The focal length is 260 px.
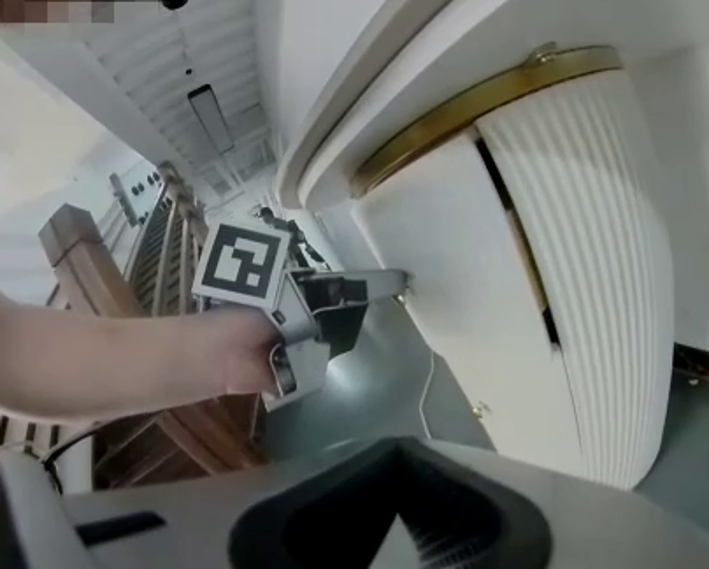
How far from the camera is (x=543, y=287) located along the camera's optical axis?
204 millimetres

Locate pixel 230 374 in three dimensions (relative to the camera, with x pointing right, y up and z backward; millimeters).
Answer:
(-105, -74, -209)

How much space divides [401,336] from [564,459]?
123.4 centimetres

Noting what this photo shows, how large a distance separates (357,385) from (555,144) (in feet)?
4.493

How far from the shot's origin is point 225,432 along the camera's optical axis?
2.728 ft

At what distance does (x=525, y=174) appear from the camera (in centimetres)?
17.3

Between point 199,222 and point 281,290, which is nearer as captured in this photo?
point 281,290

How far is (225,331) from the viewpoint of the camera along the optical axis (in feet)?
0.667

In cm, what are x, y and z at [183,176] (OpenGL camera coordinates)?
(-215.8, 135.7, -301.6)

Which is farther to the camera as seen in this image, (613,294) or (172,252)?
(172,252)

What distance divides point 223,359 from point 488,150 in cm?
26.9

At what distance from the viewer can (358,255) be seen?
2978mm

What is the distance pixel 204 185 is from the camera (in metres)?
3.757

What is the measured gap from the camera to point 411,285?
0.300 metres

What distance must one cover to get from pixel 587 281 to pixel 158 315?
1.365m

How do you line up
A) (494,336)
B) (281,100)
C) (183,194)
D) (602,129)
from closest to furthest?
(602,129) < (494,336) < (281,100) < (183,194)

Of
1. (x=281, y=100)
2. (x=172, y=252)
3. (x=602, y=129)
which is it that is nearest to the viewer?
(x=602, y=129)

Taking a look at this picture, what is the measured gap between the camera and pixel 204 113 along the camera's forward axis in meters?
2.036

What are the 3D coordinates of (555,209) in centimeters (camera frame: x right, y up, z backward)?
(15.8, 6.3, -17.3)

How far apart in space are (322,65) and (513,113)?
5.131 ft

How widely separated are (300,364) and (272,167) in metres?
4.742

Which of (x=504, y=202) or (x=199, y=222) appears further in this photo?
(x=199, y=222)

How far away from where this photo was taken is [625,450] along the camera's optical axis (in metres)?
0.205
